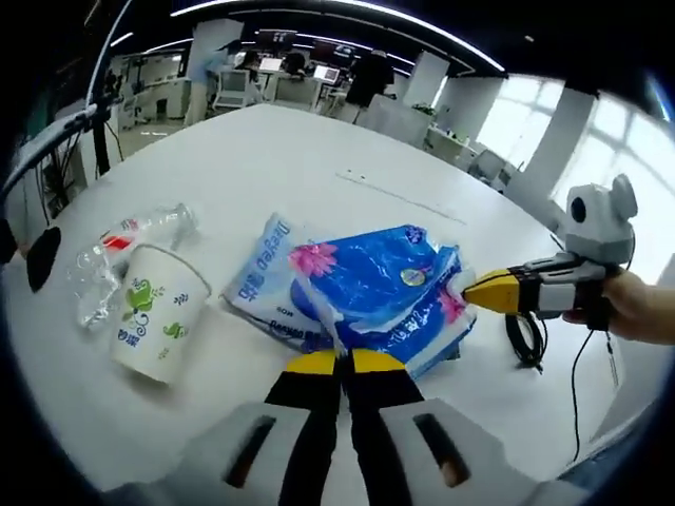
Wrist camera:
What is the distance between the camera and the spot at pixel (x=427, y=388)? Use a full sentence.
From the viewpoint of this photo, the spot at pixel (x=427, y=388) is 16.5 cm away.
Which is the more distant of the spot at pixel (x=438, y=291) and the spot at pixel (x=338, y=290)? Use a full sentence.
As for the spot at pixel (x=438, y=291) and the spot at pixel (x=338, y=290), the farther away is the spot at pixel (x=438, y=291).
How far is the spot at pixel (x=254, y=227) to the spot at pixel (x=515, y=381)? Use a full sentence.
Taking depth into account, the spot at pixel (x=254, y=227) and the spot at pixel (x=515, y=381) are 38.3 cm apart.
